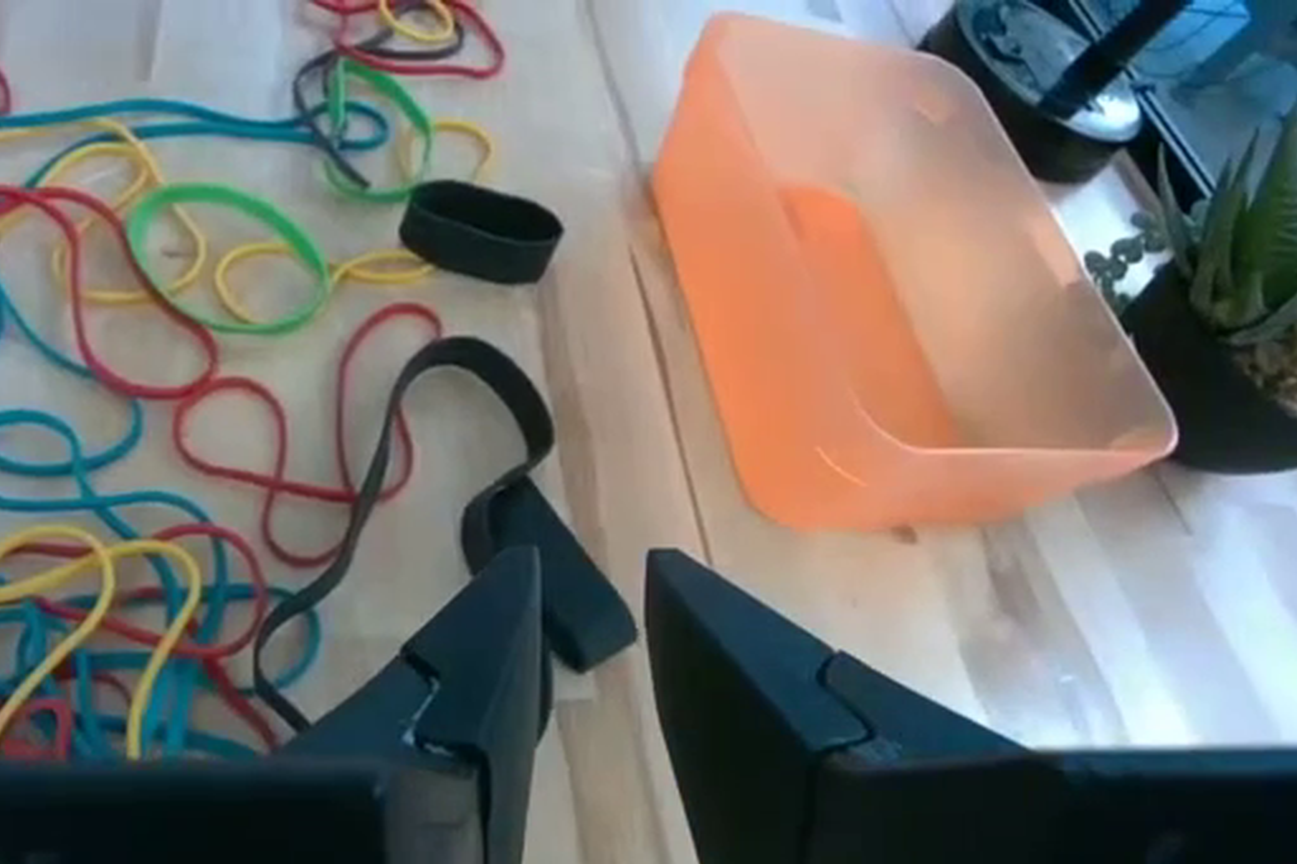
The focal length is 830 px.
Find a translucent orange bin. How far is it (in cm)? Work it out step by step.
Location: (933, 388)
Edge pixels: (693, 322), (1046, 204)
Apparent span = sqrt((1046 - 693)^2 + (322 - 204)^2) = 372 px
Actual span: about 13.9 cm
Distance = focal length * actual span / apparent span = 830 * 13.9 / 372 = 31.0 cm
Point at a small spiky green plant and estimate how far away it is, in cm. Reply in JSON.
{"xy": [1260, 241], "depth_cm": 29.5}
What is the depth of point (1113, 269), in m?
0.373
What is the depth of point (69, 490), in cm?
21.0
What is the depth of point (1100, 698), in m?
0.280
